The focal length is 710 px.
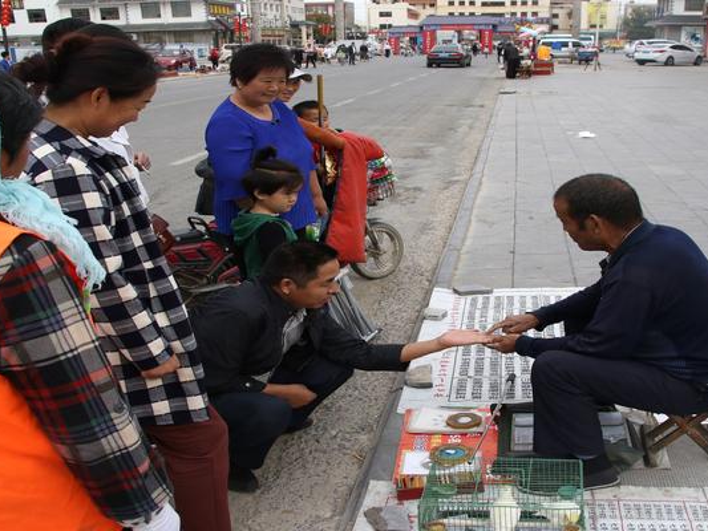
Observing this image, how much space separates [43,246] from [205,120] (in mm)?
13597

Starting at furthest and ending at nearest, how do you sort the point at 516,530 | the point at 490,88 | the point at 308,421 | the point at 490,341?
the point at 490,88 → the point at 308,421 → the point at 490,341 → the point at 516,530

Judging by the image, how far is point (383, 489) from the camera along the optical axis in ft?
8.87

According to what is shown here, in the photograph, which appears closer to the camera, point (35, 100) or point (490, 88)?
point (35, 100)

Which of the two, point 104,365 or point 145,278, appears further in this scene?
point 145,278

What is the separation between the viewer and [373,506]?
261 centimetres

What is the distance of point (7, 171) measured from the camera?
4.49 feet

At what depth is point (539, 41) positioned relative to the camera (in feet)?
135

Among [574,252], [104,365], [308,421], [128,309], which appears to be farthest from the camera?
[574,252]

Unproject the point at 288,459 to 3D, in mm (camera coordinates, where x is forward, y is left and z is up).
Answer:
(3040, 273, -824)

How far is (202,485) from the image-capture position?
2075 millimetres

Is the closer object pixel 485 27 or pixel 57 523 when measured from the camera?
pixel 57 523

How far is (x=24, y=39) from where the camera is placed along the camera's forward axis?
65401 millimetres

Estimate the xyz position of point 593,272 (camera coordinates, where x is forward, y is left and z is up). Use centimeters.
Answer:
(498, -171, -5)

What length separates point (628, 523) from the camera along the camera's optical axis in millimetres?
2375

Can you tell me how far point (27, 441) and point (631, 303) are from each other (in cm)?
187

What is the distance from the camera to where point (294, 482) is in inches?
113

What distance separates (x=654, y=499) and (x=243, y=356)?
1.57 metres

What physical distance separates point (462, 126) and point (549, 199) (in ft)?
22.3

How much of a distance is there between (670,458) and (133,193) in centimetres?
224

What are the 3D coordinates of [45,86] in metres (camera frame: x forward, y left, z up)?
(1.99, 0.83, 0.48)

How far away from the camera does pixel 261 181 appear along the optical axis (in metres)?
3.41

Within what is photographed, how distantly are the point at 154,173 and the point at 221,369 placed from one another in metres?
6.90
